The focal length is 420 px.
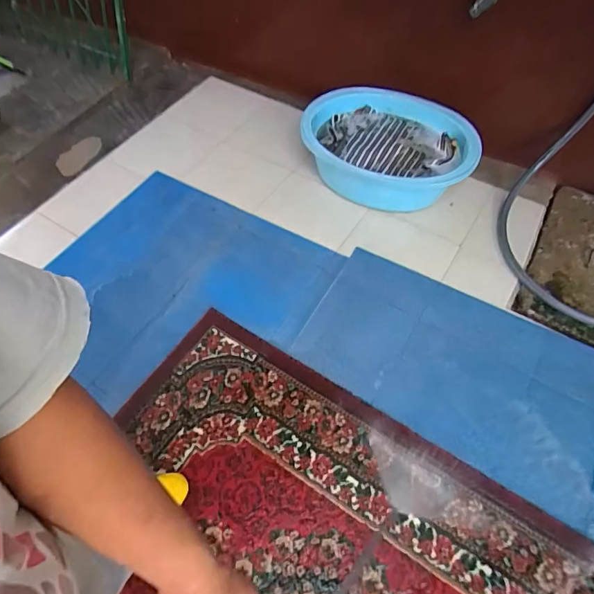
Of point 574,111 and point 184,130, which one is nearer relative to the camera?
point 574,111

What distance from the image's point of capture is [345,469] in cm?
119.1

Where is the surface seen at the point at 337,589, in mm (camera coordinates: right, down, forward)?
(99, 718, 1040)

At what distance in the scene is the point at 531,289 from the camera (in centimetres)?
151.5

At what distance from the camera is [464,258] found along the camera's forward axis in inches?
64.18

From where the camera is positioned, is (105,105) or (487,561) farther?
(105,105)

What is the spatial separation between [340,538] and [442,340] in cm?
65.6

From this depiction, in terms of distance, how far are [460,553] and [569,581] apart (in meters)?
0.255

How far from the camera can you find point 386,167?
1703mm

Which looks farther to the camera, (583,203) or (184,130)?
(184,130)

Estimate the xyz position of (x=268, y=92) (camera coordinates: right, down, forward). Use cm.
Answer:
(-15.2, -108.2, 220.1)

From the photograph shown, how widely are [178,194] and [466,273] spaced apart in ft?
4.001

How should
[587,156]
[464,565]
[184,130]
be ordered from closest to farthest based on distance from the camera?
[464,565]
[587,156]
[184,130]

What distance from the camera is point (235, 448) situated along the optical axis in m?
1.225

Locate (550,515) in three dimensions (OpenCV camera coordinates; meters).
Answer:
(0.660, 0.569, 1.108)

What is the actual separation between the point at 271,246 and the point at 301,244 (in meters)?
0.121

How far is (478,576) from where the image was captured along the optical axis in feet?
3.461

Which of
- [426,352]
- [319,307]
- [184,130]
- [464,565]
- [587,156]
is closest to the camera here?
[464,565]

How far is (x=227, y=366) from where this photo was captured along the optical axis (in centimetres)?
135.4

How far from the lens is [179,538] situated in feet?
1.215

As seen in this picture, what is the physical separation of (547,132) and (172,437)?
190.1cm

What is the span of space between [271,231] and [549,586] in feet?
4.493

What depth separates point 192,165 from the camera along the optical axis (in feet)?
6.707
